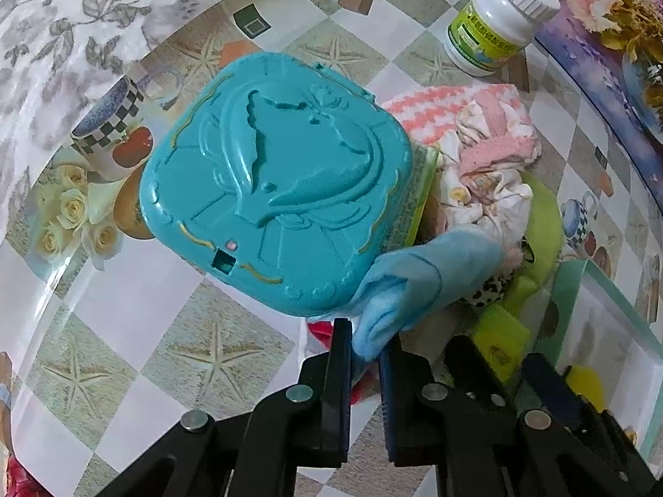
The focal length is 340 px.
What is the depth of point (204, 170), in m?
0.091
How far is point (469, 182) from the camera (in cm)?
15.8
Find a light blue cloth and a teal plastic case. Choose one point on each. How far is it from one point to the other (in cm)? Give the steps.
Light blue cloth: pixel (425, 274), depth ≈ 10.2 cm
Teal plastic case: pixel (274, 189), depth ≈ 9.6 cm
Offset across the image ≈ 5.2 cm
Depth offset = 10.2 − 9.6 = 0.6 cm
Straight-line distance = √(offset across the image² + depth offset²) = √(5.2² + 0.6²) = 5.2 cm
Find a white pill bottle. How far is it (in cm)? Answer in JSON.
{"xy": [499, 22], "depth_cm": 19.5}
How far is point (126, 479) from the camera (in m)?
0.041
